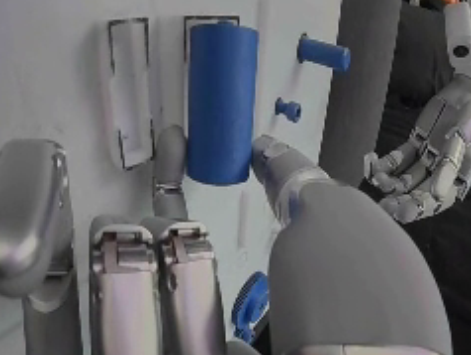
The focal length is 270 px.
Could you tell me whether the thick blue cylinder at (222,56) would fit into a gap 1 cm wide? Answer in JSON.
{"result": false}
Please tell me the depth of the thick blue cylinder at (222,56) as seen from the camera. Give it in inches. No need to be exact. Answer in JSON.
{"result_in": 4}
